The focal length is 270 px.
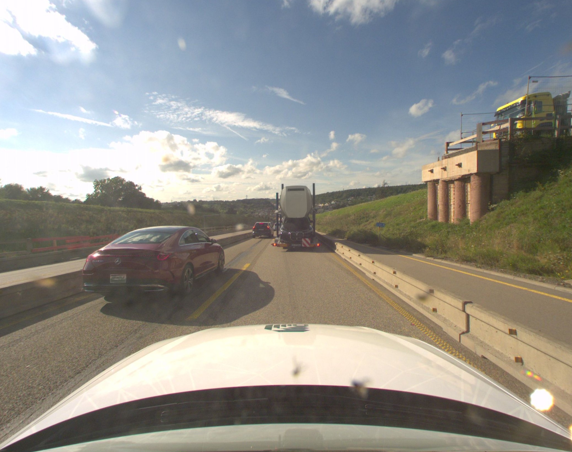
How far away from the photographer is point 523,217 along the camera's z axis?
12456 millimetres

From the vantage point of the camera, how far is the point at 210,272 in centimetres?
732

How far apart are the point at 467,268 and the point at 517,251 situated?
64.1 inches

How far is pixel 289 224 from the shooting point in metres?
14.7

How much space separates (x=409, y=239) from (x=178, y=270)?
12487mm

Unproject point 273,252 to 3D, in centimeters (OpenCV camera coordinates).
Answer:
(-65, 134, 1354)

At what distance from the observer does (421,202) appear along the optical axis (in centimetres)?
2523

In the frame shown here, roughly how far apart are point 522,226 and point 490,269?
19.6ft

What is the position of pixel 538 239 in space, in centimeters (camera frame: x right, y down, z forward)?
(909, 48, 978)

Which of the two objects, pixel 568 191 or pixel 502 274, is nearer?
pixel 502 274

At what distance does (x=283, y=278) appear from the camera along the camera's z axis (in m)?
7.25

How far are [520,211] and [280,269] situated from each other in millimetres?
11906

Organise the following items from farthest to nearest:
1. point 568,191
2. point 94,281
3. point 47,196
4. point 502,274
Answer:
point 47,196
point 568,191
point 502,274
point 94,281

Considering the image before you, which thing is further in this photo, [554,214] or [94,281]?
[554,214]

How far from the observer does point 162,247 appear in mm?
4990

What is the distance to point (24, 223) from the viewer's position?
45855 millimetres

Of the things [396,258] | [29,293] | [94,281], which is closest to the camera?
[94,281]

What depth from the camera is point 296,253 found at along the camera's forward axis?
13.0 meters

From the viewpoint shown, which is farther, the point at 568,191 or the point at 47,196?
the point at 47,196

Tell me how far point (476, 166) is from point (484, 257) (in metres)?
7.87

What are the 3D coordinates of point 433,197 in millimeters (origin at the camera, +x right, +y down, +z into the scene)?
(10881, -2097, 19981)

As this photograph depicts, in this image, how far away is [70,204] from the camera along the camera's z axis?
63691 millimetres

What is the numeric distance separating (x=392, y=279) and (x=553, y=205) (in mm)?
10873
